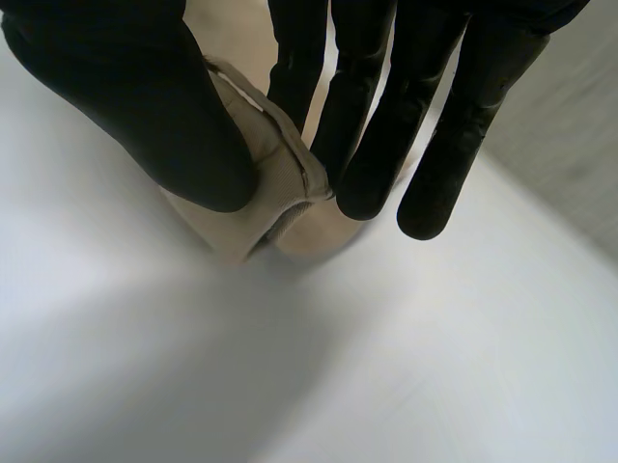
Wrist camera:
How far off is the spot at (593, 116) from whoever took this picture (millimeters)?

It's roughly 563 millimeters from the lens.

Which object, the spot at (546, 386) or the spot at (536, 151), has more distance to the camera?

The more distant is the spot at (536, 151).

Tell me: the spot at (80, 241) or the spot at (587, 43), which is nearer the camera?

The spot at (80, 241).

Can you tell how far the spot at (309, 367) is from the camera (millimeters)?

Looks like 278 millimeters.

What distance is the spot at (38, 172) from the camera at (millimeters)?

It's 295 millimeters away.

